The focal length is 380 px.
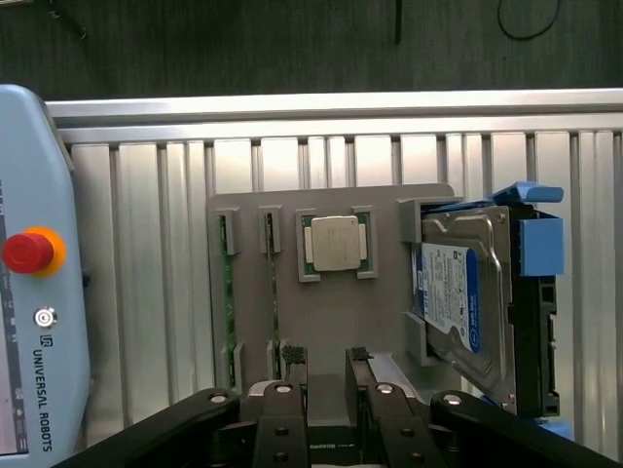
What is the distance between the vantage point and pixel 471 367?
219mm

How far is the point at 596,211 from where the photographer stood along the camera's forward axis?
0.340 metres

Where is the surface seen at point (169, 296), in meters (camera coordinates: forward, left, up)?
(0.329, 0.121, -0.050)

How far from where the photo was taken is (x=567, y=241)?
339 millimetres

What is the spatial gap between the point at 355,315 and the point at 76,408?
230 mm

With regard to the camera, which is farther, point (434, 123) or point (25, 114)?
point (434, 123)

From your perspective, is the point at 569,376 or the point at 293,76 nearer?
the point at 569,376

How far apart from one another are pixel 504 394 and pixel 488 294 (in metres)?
0.048

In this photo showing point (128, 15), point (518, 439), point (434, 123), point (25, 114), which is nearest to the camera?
point (518, 439)

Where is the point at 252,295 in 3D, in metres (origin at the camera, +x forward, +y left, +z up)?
(0.320, 0.048, -0.048)

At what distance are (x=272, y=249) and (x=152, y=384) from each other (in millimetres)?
160

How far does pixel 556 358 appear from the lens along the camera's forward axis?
34.0 centimetres

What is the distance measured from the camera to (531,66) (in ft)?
4.003

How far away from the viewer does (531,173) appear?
13.38 inches

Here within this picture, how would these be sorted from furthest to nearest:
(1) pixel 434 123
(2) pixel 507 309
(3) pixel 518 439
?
(1) pixel 434 123
(2) pixel 507 309
(3) pixel 518 439

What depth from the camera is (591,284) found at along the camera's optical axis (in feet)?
1.117

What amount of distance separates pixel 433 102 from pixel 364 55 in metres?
0.971

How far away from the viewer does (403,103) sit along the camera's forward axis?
1.082ft

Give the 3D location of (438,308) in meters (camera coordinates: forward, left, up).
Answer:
(0.265, -0.088, -0.048)

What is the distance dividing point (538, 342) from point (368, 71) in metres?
1.161

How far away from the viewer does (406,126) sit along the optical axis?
330mm

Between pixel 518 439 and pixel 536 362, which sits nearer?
pixel 518 439

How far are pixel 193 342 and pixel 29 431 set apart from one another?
134 millimetres
